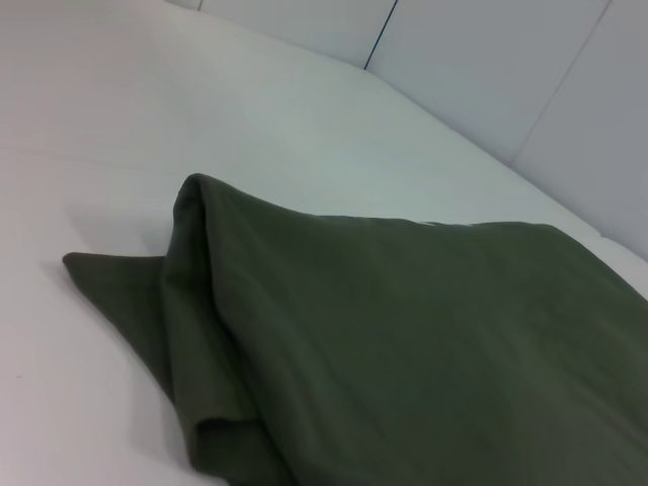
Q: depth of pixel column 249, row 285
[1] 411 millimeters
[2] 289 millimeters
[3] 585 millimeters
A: 2
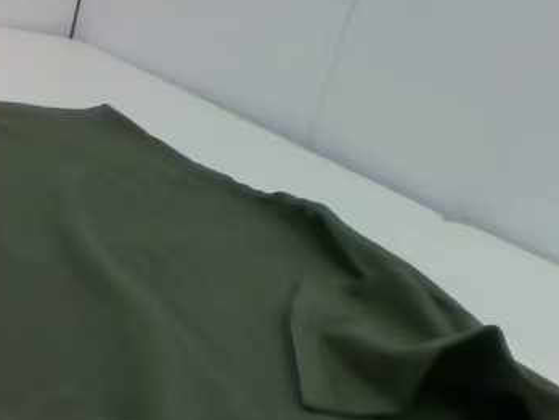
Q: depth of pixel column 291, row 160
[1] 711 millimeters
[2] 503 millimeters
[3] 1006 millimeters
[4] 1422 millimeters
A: 3
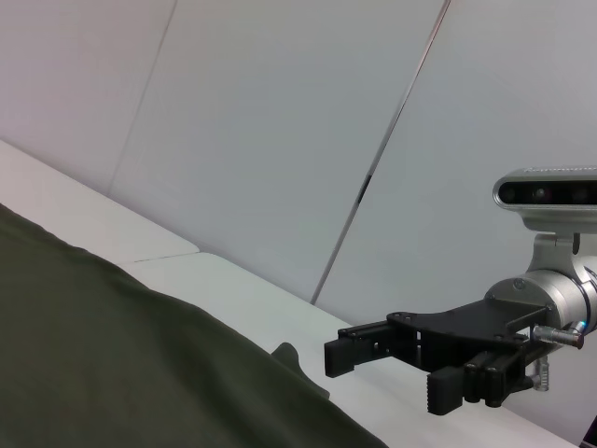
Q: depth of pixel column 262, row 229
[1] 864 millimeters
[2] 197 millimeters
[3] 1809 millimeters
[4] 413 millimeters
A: 1
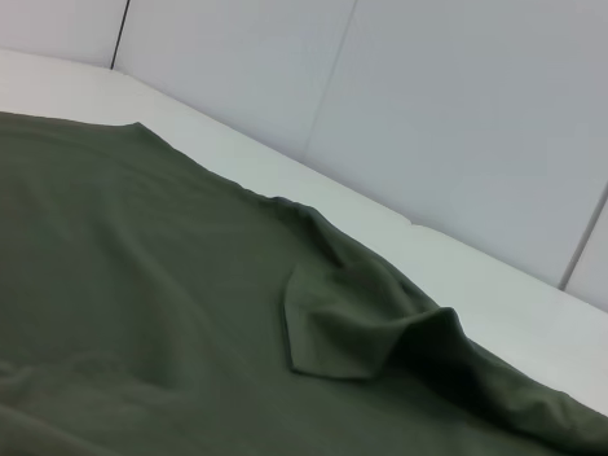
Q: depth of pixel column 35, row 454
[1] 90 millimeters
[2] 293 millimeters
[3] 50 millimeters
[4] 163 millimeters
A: 2
